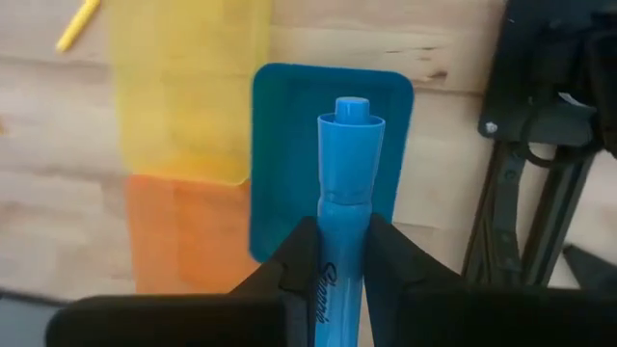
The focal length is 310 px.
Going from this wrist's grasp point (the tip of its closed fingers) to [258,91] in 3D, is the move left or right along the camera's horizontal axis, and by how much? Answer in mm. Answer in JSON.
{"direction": "left", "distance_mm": 48}

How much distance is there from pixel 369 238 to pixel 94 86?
38.0cm

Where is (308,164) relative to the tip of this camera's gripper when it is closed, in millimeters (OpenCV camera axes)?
(-7, -30, 214)

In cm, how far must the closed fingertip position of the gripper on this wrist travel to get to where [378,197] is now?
16.4

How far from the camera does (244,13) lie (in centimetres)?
29.4

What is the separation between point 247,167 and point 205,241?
114mm

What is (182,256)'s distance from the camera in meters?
0.40

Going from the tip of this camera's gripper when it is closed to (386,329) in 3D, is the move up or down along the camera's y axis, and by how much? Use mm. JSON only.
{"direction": "down", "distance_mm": 17}

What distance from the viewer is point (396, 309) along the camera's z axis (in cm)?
6.5

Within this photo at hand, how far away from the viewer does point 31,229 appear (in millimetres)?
429

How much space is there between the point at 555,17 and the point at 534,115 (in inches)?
2.85

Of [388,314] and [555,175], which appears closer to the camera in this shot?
[388,314]

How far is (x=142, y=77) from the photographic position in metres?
0.33

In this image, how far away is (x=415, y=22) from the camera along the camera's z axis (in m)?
0.27

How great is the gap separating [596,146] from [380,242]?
0.28m

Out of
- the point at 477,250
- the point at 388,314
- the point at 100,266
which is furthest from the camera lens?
the point at 100,266

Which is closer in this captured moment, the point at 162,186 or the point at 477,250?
the point at 477,250

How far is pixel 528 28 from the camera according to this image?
239mm

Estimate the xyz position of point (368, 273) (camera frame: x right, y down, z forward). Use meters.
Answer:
(0.017, 0.026, 0.084)

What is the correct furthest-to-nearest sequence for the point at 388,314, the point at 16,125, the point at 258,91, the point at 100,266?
the point at 100,266 → the point at 16,125 → the point at 258,91 → the point at 388,314

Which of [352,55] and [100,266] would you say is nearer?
[352,55]

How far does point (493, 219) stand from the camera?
0.27 meters

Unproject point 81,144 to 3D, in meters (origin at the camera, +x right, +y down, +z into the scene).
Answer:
(-0.269, -0.038, 0.372)

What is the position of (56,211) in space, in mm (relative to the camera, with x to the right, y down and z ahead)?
(-331, 47, 411)

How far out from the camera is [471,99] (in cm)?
28.3

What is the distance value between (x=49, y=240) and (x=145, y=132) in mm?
235

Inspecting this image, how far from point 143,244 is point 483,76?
42.7cm
